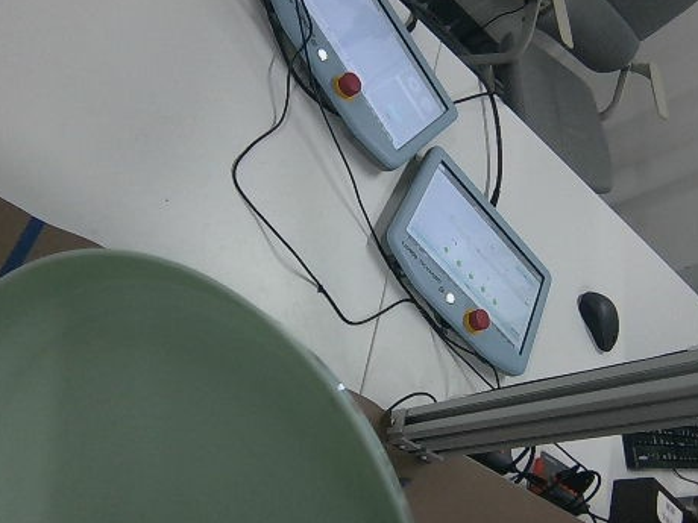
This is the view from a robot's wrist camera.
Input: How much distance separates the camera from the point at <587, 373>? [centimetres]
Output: 53.7
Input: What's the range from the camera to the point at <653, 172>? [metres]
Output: 2.616
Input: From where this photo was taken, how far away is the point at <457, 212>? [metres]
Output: 0.996
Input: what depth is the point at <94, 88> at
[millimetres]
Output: 711
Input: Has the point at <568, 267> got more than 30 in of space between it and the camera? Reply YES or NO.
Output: YES
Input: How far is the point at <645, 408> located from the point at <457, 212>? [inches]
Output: 20.6
